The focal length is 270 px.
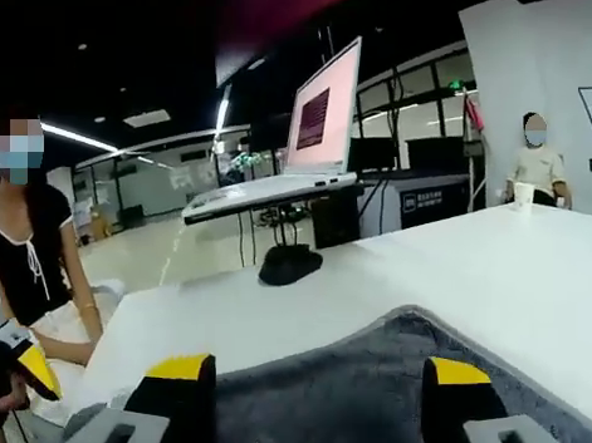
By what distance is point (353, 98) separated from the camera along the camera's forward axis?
386mm

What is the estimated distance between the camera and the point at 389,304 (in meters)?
0.263

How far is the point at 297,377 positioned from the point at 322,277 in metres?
0.193

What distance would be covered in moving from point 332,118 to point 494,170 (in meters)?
2.332

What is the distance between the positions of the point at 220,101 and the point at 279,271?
17.683 ft

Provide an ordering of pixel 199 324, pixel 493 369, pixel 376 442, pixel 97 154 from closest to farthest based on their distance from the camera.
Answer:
pixel 376 442 < pixel 493 369 < pixel 199 324 < pixel 97 154

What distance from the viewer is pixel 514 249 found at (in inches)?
13.28

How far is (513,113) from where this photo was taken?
1.610 meters

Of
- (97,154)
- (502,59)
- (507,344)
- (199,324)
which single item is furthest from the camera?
(97,154)

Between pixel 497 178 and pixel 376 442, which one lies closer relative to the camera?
pixel 376 442

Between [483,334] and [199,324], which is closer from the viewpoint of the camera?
[483,334]

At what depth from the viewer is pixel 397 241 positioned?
0.472 m

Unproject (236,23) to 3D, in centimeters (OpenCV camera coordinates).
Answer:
(-15.8, -50.9, 52.6)

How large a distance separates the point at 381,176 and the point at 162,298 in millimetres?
2315

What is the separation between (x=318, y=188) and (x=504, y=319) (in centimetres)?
29.4

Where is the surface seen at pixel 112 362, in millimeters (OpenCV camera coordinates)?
(-195, 140, 198)

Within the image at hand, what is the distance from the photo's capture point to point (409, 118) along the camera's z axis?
3773 mm

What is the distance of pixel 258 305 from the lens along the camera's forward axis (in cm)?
30.2

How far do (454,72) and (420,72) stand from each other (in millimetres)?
652

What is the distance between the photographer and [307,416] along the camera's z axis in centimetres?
13.6

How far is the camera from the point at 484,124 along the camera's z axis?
6.314 feet

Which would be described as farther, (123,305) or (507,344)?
(123,305)

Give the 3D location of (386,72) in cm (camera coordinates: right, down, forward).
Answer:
(151.1, -262.6, 388.8)
